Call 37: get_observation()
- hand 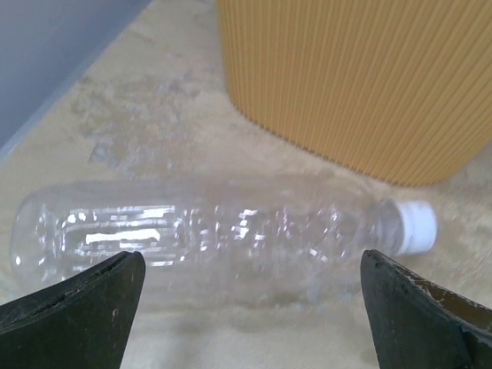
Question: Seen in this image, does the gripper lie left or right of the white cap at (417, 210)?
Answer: Left.

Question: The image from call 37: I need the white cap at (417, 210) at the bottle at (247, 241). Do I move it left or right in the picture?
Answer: Left.

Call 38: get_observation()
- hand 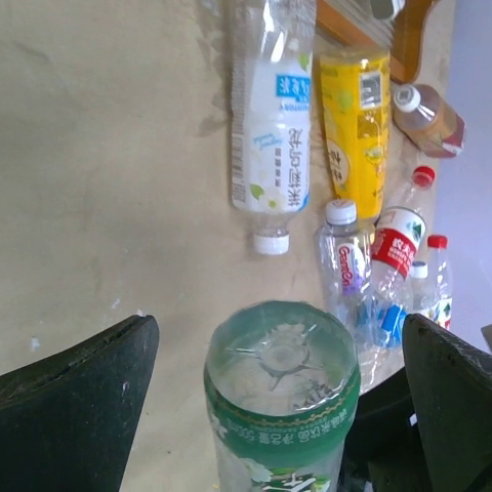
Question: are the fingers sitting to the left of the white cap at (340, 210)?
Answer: Yep.

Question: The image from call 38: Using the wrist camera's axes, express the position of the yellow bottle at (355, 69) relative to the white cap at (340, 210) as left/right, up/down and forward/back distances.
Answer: 0.9 cm right, 12.5 cm up, 6.0 cm back.

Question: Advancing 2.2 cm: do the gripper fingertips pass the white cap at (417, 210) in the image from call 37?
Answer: Nope.

